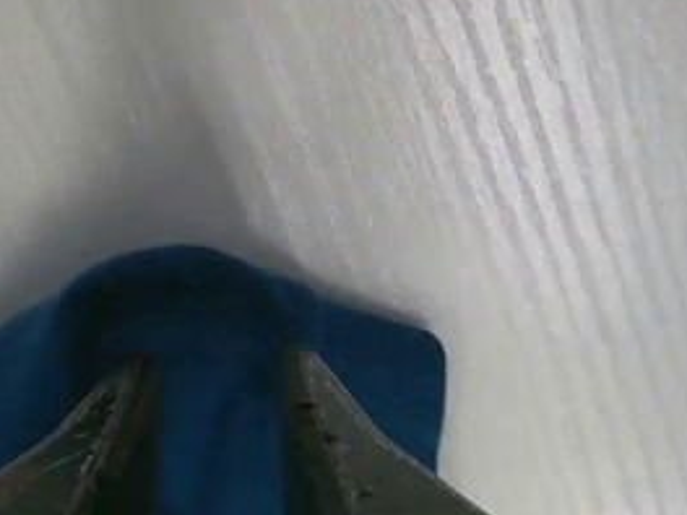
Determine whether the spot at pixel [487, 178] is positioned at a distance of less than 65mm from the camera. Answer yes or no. no
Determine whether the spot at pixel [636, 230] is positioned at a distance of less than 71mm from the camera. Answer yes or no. no
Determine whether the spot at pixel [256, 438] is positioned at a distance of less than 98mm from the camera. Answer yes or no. no
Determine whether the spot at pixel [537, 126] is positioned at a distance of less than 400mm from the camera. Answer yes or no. yes
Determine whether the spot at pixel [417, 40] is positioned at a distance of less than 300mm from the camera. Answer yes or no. yes
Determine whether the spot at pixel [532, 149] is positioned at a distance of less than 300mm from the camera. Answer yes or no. yes
